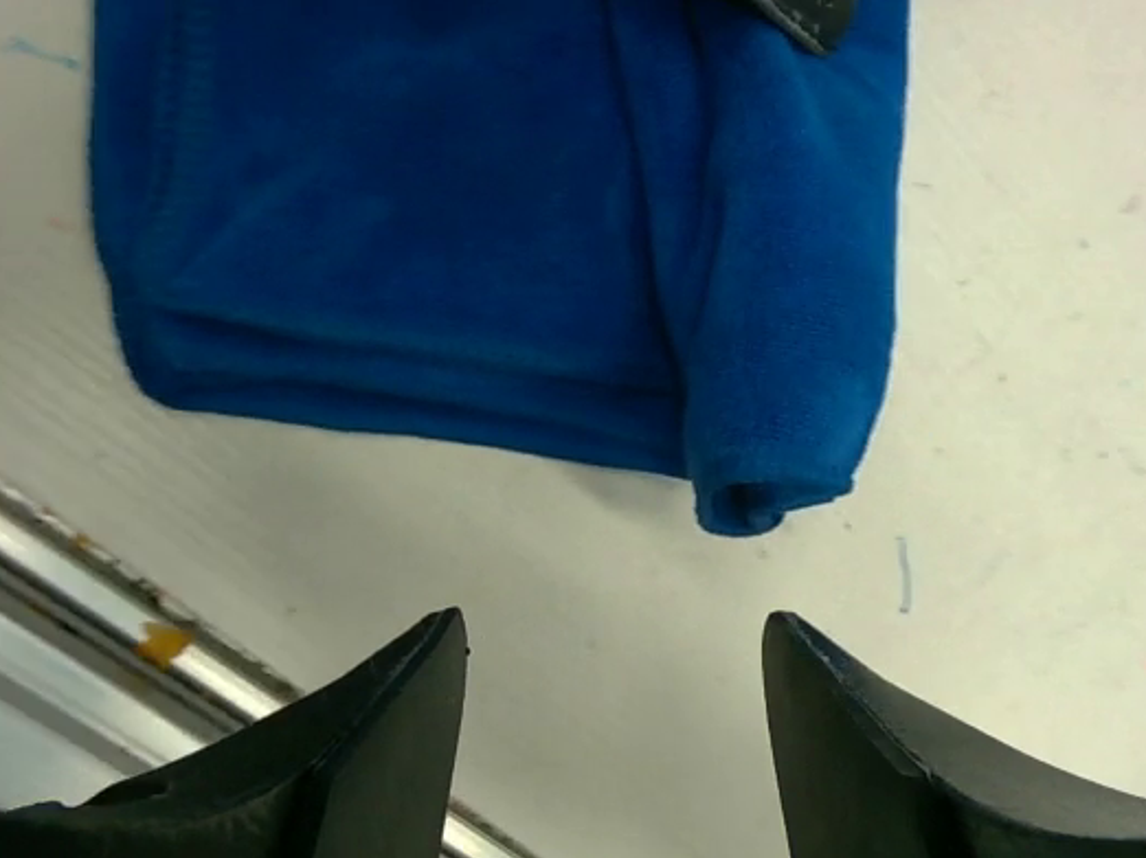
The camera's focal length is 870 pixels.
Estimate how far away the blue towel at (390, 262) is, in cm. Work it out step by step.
True size ≈ 18.0 cm
Edge pixels: (104, 262), (892, 262)
Size in pixels = 892 − 104 = 788 px
Distance = focal length × true size / size in pixels = 870 × 18.0 / 788 = 19.9 cm
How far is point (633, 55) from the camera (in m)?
0.199
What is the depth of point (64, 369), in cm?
20.2
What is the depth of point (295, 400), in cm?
21.1
